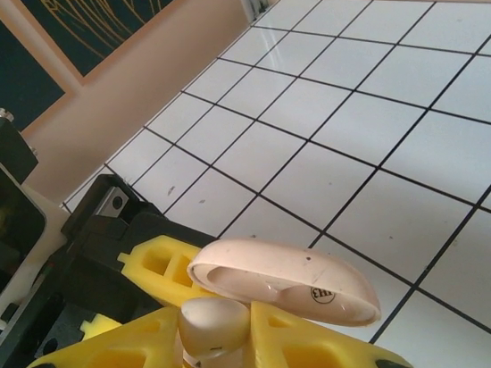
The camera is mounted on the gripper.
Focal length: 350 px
Q: how far sideways is the lid from the tool tip
[cm]
A: Right: 2.4 centimeters.
Q: Lining up with the tiny cream plastic earbud at x=214, y=323 — what's the left/right and up/down move for the gripper? [cm]
A: Right: 0.0 centimeters, up: 0.9 centimeters.
Q: Which one, up or down in the camera frame, makes the tool point straight at the lid?
A: Up.
